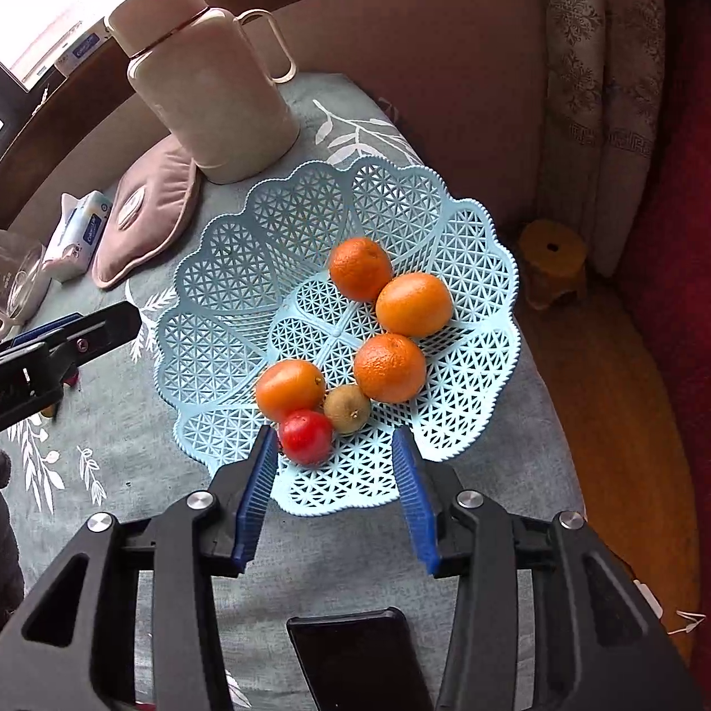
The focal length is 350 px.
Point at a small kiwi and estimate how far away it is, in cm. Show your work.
Position in the image: (347, 408)
Edge pixels: (335, 388), (360, 428)
Apparent span = sqrt((360 - 335)^2 + (428 - 388)^2) = 47 px
Real span: about 2.6 cm
Distance from the camera = focal length * real span / apparent span = 350 * 2.6 / 47 = 19.4 cm
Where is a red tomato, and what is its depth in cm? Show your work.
Position in the image: (304, 437)
Edge pixels: (299, 410), (314, 467)
Apparent span = sqrt((314 - 299)^2 + (467 - 410)^2) = 59 px
Real span: about 3.1 cm
Distance from the camera = focal length * real span / apparent span = 350 * 3.1 / 59 = 18.4 cm
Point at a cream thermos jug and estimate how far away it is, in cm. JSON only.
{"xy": [212, 93], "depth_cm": 24.0}
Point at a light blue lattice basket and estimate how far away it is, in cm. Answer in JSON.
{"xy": [235, 294], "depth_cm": 24.6}
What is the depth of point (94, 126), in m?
0.391
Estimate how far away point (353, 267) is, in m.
0.208
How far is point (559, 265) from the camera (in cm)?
74.1
